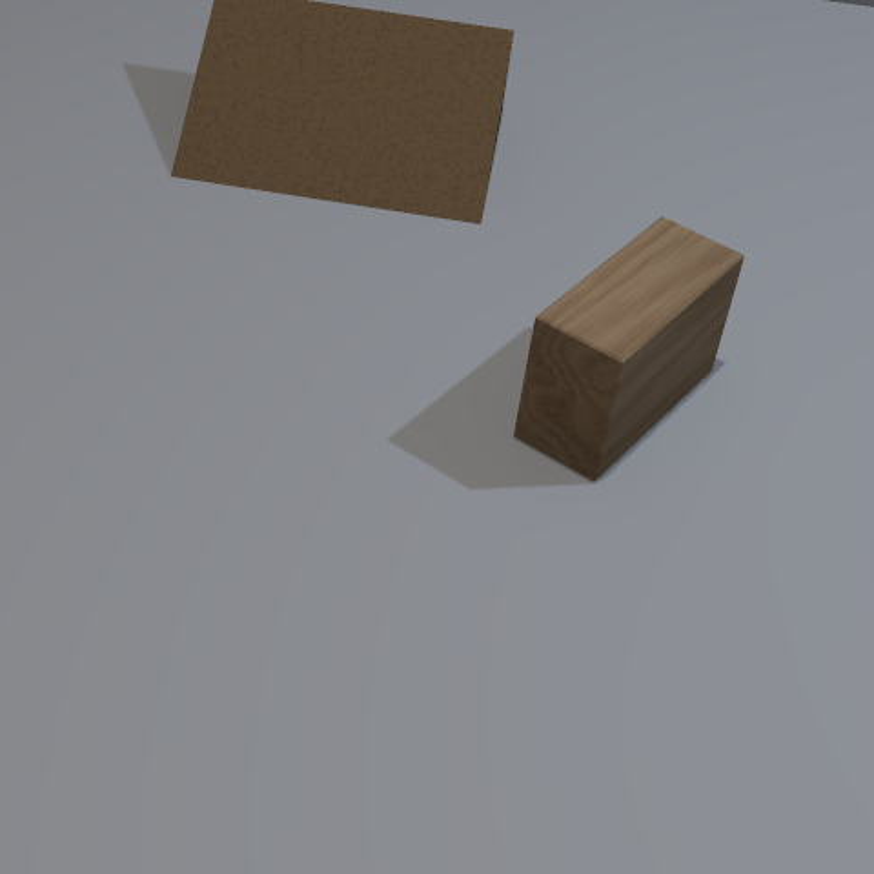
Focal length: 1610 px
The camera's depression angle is 42 deg.
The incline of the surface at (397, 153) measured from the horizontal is 28 deg.
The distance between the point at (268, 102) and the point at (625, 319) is 266 mm.
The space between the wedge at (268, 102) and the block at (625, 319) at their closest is 104 mm.
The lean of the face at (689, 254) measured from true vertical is 90 deg.
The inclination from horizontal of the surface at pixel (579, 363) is 90 deg.
